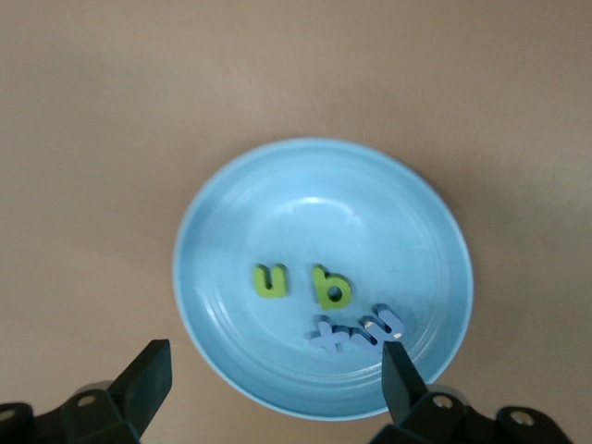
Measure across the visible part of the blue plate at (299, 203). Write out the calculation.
Real size ≈ 19.7 cm
Edges: (201, 352), (443, 202)
Apparent size = sqrt((443 - 201)^2 + (352 - 202)^2) = 285 px
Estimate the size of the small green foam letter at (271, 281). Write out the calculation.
Real size ≈ 2.3 cm
Edges: (253, 281), (286, 281)
Apparent size = 286 - 253 = 33 px
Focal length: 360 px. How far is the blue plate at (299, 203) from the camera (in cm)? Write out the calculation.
Distance from the camera = focal length * real size / apparent size = 360 * 19.7 / 285 = 24.9 cm
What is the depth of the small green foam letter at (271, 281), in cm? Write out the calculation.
Distance from the camera = focal length * real size / apparent size = 360 * 2.3 / 33 = 25.1 cm
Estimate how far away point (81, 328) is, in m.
0.312
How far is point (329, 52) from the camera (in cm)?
22.5
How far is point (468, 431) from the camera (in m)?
0.099
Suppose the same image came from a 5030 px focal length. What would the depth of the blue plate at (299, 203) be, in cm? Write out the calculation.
Distance from the camera = focal length * real size / apparent size = 5030 * 19.7 / 285 = 347.7 cm
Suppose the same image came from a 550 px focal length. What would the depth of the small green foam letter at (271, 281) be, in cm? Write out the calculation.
Distance from the camera = focal length * real size / apparent size = 550 * 2.3 / 33 = 38.3 cm
